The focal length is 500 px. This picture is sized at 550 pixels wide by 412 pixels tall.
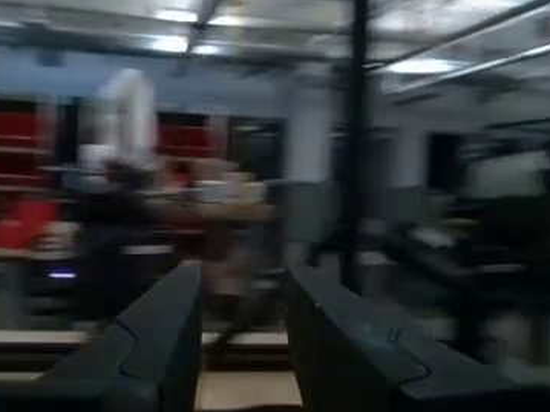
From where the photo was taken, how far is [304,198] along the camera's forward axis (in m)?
2.648

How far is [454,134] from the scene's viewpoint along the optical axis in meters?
4.561

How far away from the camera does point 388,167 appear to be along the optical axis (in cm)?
449.7

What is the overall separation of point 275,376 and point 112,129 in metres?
1.736

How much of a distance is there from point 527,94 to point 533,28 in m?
0.706

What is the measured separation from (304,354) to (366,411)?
2.4 cm

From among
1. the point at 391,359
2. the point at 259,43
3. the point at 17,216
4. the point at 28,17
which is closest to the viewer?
the point at 391,359

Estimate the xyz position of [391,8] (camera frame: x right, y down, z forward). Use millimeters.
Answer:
(839, -1449, 3766)

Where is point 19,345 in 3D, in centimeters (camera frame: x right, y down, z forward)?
(-41.2, 22.6, 75.2)

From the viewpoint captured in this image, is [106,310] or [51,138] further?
[51,138]

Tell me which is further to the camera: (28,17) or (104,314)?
(28,17)

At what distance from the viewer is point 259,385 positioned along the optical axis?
28.64 inches

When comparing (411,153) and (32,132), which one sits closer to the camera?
(32,132)

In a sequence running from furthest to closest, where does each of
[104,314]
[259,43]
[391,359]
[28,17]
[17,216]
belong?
[259,43], [28,17], [17,216], [104,314], [391,359]

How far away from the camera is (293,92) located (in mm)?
4644

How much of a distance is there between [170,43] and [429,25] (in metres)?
2.098

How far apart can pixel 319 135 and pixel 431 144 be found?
3.161 ft

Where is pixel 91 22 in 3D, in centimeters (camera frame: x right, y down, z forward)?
(-149.1, -149.8, 385.4)

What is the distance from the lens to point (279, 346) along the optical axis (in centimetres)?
84.9

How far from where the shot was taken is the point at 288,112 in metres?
4.617

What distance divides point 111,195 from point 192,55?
13.400 ft

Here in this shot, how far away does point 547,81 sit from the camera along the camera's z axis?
4405mm

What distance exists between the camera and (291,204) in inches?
103.52
